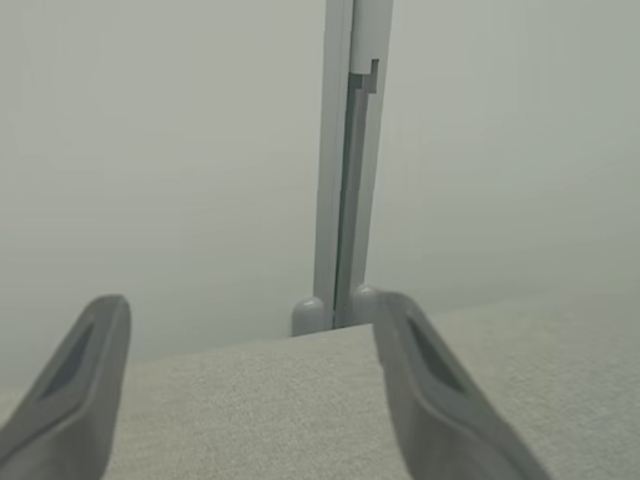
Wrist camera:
Prompt: Is the camera more than 42cm away from the spot at (70, 130)?
a. No
b. Yes
Response: b.

Prompt: Need depth of the spot at (606, 232) from the camera.
a. 86.0cm
b. 55.1cm
Response: a.

Prompt: Give me the depth of the spot at (9, 235).
a. 77.9cm
b. 112.2cm
c. 54.0cm
d. 37.5cm
Response: c.

Prompt: From the camera's point of view, which is nearer: the spot at (56, 414) or the spot at (441, 4)?
a. the spot at (56, 414)
b. the spot at (441, 4)
Response: a.

Prompt: Is the spot at (535, 57) in front of the spot at (232, 36), as seen from the camera?
a. No
b. Yes
Response: a.

Prompt: How far apart, point to point, are the spot at (9, 235) and the spot at (56, 414)?
a. 81.0cm
b. 53.2cm
c. 35.0cm
Response: b.

